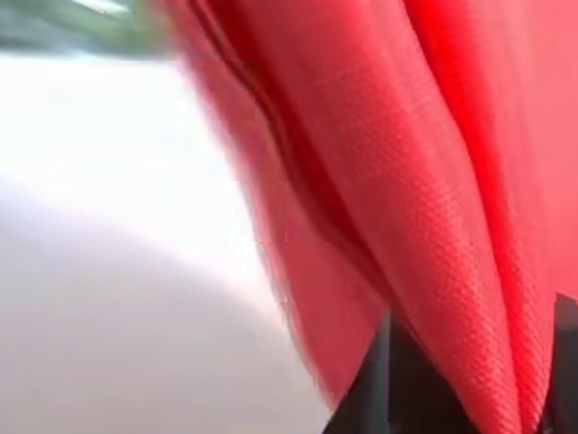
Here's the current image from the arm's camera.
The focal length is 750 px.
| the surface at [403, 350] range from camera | 67 millimeters |
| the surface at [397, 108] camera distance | 61 millimeters |
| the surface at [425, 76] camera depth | 62 millimeters |
